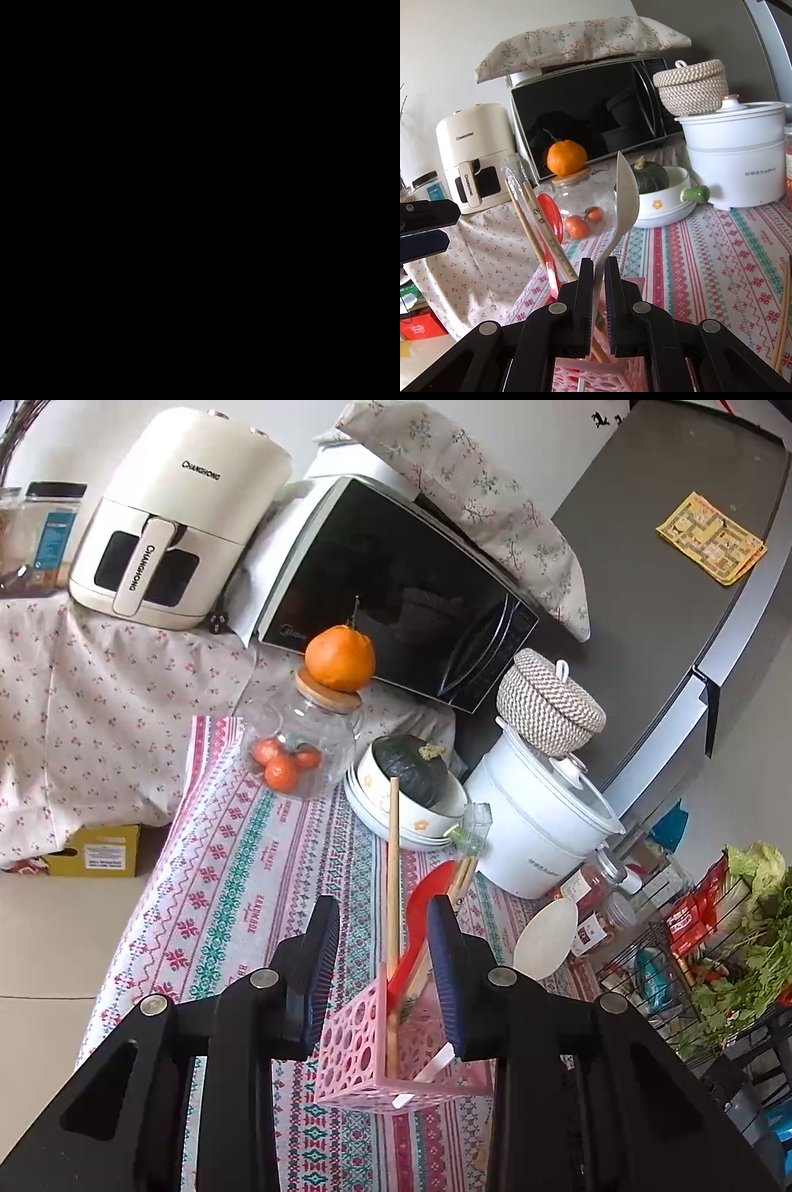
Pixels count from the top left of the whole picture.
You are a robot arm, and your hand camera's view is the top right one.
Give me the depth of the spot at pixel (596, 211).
49.8 cm
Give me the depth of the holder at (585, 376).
9.3 cm
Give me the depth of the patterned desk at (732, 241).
28.7 cm
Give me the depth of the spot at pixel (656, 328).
6.4 cm
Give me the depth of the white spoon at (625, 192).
15.6 cm
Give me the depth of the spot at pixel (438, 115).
69.6 cm
